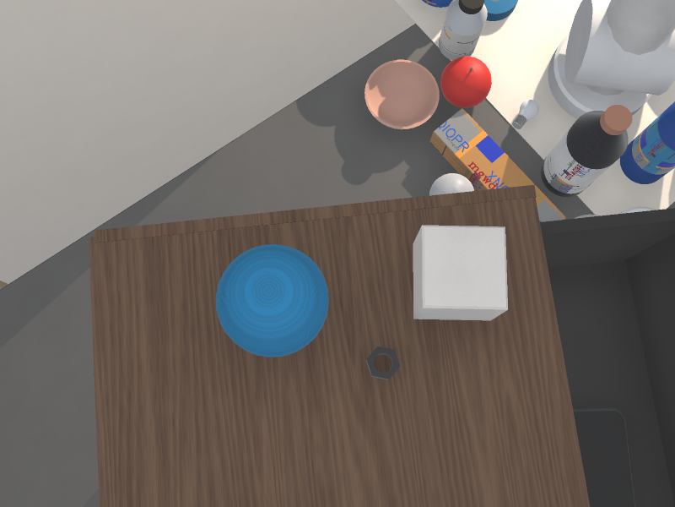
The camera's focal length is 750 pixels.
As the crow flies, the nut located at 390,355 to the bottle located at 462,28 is 64 cm.
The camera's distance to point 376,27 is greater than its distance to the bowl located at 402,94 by 73 cm.
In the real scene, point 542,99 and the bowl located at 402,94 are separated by 19 cm, point to point.
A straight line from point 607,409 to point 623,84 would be 49 cm long.
